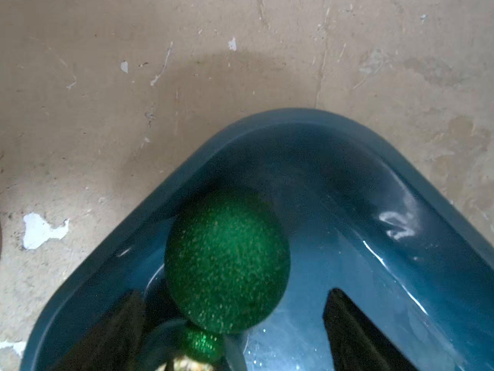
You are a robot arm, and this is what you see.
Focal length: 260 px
Q1. For the blue tray seen at (x=381, y=239) to end up at the glittery green ball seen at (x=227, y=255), does it shift right or left?
A1. Left.

Q2. From what you can see, is the glittery green ball too wide to fit between fingers opened to 3 cm? Yes or no?
A2. Yes.

